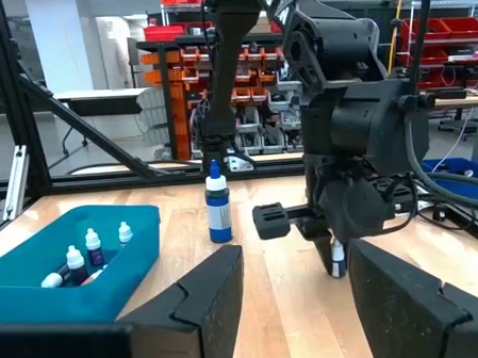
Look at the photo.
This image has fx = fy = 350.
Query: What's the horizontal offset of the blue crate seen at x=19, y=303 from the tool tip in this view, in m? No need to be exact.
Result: 0.23 m left
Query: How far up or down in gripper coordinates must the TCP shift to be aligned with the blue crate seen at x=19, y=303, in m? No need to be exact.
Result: 0.15 m down
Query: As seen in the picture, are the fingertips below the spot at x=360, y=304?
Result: no
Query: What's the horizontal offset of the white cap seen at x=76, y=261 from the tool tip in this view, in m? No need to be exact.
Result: 0.23 m left
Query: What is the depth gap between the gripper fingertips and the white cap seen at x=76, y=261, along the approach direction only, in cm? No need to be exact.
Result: 25 cm
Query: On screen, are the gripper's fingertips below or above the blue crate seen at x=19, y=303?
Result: above
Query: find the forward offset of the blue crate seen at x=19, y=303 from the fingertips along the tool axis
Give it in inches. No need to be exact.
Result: 6 in
